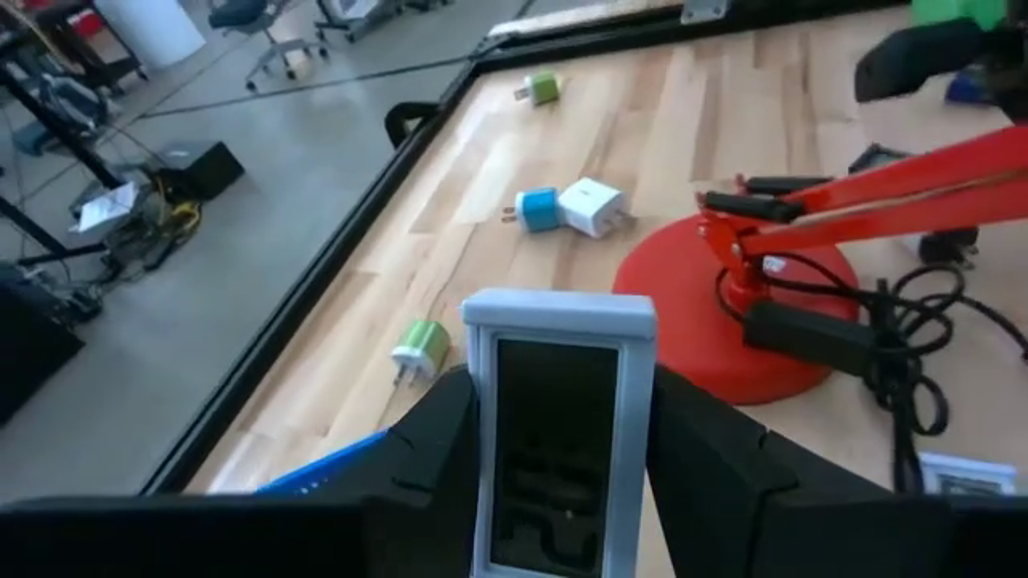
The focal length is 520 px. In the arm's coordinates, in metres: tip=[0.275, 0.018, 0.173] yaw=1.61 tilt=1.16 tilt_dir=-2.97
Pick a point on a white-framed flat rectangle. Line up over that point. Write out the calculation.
White-framed flat rectangle: at (556, 434)
Going straight down, the gripper lands at: (567, 384)
Offset right in the image ≈ -0.002 m
Offset up in the image ≈ -0.016 m
Image right, in the arm's axes = (cos(yaw), sin(yaw)) = (cos(1.61), sin(1.61)) = (-0.039, 0.999)
Image up, in the arm's axes = (-sin(yaw), cos(yaw)) = (-0.999, -0.039)
Move = offset right × image right + offset up × image up = -0.002 × (-0.039, 0.999) + (-0.016) × (-0.999, -0.039) = (0.016, -0.001) m
Goal = tip + move = (0.275, 0.018) + (0.016, -0.001) = (0.291, 0.017) m
Distance to move = √(0.016² + (-0.001)²) = 0.016 m
Already lined up (within 0.02 m)? 0.016 < 0.02, so yes
